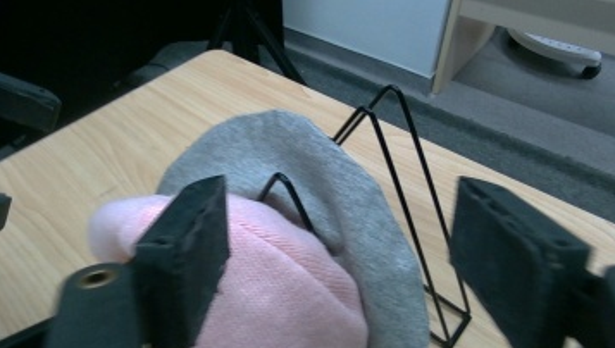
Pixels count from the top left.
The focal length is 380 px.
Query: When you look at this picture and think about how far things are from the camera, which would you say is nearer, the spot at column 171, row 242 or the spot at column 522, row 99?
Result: spot at column 171, row 242
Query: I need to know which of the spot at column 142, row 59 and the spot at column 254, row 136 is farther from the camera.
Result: spot at column 142, row 59
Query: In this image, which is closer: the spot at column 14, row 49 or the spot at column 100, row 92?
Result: spot at column 14, row 49
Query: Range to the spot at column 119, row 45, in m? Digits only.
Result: 1.42
